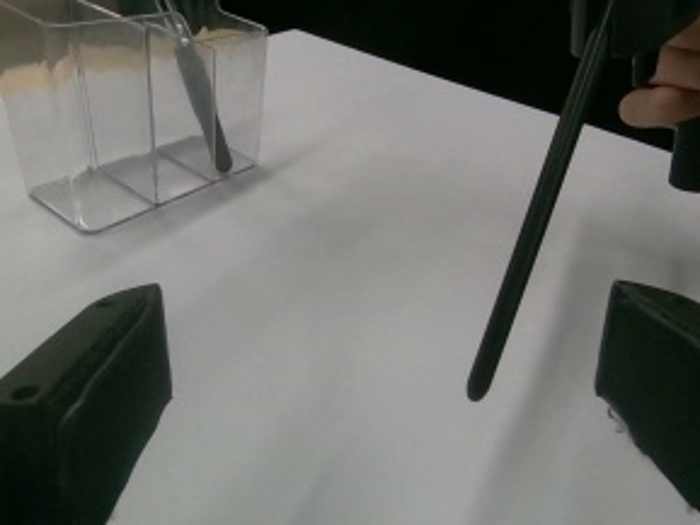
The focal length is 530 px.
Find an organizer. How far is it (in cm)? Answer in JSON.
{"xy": [129, 81], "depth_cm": 23.5}
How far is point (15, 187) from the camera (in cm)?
28.4
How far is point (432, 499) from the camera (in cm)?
17.9
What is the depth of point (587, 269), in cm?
30.5
